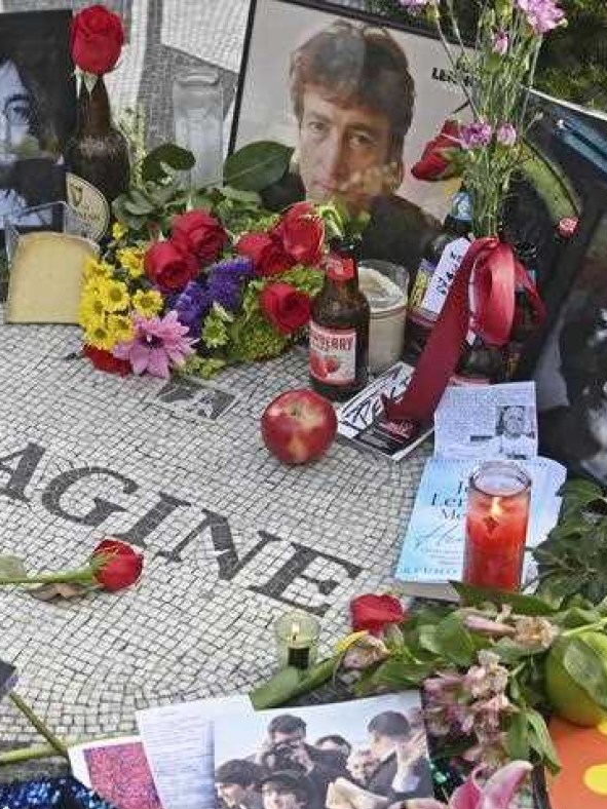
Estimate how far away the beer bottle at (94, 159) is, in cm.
227.5
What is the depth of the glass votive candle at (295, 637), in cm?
165.4
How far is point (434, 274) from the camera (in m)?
2.096
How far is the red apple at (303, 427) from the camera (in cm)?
197.3
